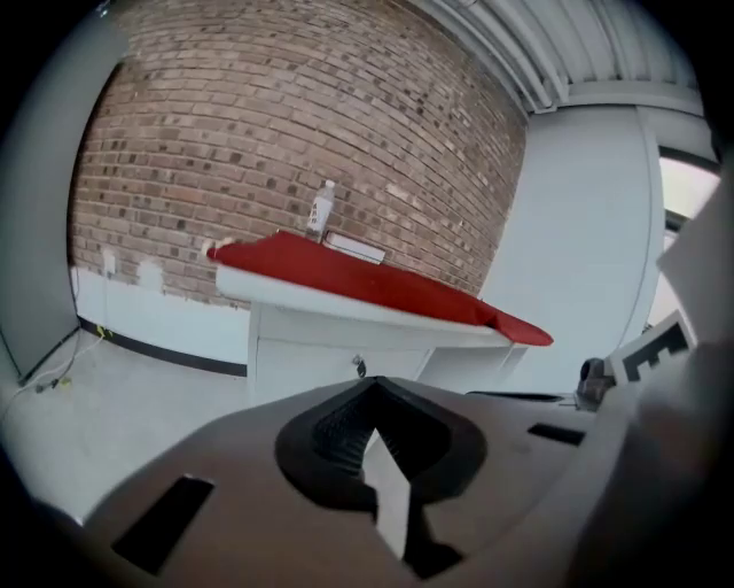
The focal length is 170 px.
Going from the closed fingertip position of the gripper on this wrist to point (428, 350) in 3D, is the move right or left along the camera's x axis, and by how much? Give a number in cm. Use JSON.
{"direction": "right", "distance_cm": 10.9}

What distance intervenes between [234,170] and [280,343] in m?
0.717

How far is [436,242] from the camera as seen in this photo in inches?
36.99

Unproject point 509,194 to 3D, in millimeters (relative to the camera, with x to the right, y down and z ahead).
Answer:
(1101, -786, 1035)

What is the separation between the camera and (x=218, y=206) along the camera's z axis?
49.8cm

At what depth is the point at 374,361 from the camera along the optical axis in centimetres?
28.0

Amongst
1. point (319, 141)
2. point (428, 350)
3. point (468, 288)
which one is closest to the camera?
point (428, 350)

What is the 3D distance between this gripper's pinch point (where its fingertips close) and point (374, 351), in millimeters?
167

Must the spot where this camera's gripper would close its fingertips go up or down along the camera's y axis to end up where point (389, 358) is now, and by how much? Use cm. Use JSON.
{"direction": "down", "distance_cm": 6.0}

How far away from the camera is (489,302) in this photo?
1187mm

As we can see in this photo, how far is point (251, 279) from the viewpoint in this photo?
0.130 m

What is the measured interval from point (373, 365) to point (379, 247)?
2.110 feet

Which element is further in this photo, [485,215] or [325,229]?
[485,215]

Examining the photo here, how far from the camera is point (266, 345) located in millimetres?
198

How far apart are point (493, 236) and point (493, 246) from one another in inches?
3.29

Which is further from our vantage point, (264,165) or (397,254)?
(397,254)

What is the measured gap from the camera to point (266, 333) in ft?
0.632

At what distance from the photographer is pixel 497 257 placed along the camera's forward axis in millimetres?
1182

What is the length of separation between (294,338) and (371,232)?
67.3 cm

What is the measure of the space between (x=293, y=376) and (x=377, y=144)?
2.918ft

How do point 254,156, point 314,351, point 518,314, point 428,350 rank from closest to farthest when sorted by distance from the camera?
point 314,351 < point 428,350 < point 254,156 < point 518,314

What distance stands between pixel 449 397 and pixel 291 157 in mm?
817

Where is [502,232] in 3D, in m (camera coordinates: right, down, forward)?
(1.061, -0.493, 1.144)

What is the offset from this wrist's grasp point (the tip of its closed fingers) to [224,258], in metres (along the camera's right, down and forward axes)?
(-0.133, -0.083, 0.011)

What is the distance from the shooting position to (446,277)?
1074 millimetres

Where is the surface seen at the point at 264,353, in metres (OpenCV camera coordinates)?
(-0.139, 0.078, 0.201)

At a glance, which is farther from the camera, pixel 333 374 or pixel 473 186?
pixel 473 186
